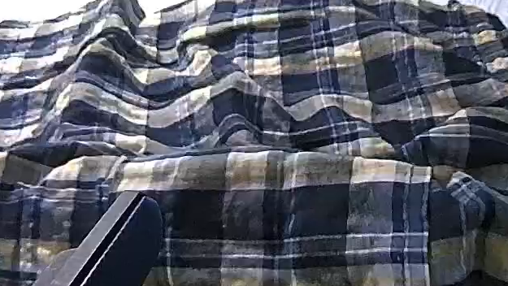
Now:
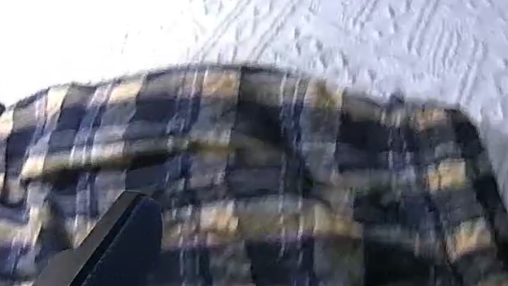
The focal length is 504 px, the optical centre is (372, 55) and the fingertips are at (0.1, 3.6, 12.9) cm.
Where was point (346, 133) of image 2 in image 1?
[423, 16]
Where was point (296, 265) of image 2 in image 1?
[403, 64]
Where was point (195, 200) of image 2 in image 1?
[330, 42]
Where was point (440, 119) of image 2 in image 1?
[479, 12]
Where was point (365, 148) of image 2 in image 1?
[435, 23]
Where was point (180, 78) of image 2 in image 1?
out of view
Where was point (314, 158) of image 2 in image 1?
[406, 25]
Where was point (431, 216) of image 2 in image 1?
[477, 56]
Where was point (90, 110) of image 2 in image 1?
[243, 2]
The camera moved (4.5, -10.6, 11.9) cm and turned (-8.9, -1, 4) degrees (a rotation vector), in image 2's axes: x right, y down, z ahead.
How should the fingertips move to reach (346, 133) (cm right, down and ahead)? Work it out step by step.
Match in image 1: (423, 16)
Lens distortion: small
With the camera's turn undone = (423, 16) rotated by (8.9, 1, -4) degrees = (428, -68)
Parallax in y = -68 - 133 = -201 px
Pixels from centre = -68 - 55 = -123 px
Depth = (focal length * move down - pixels from centre * move ahead) / parallax = (504 * (-10.6) - (-123) * 11.9) / (-201) = (-5342.4 - (-1463.7)) / (-201) = -3878.7 / (-201) = 19.3 cm
Right of the camera = (x - centre x) * depth / focal length = (346 - 372) * 19.3 / 504 = -1.0 cm
Down from the camera = (y - centre y) * depth / focal length = (133 - 55) * 19.3 / 504 = 3.0 cm
From the fingertips = (right, down, depth) - fingertips = (-1.0, 3.0, 19.3) - (0.1, 3.6, 12.9) = (-1.1, -0.6, 6.4) cm
Between the fingers? no
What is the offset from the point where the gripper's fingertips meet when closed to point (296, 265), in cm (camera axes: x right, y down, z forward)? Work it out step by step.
Match in image 1: (403, 64)
Lens distortion: noticeable, but triangulation still works here
With the camera's turn undone = (403, 64) rotated by (8.9, 1, -4) degrees = (410, -17)
Parallax in y = -17 - 265 = -282 px
Pixels from centre = -17 - 55 = -72 px
Depth = (focal length * move down - pixels from centre * move ahead) / parallax = (504 * (-10.6) - (-72) * 11.9) / (-282) = (-5342.4 - (-856.8)) / (-282) = -4485.6 / (-282) = 15.9 cm
Right of the camera ≈ -2.6 cm
Down from the camera ≈ 7.1 cm
From the fingertips = (right, down, depth) - fingertips = (-2.6, 7.1, 15.9) - (0.1, 3.6, 12.9) = (-2.7, 3.5, 3.0) cm
Between the fingers? no
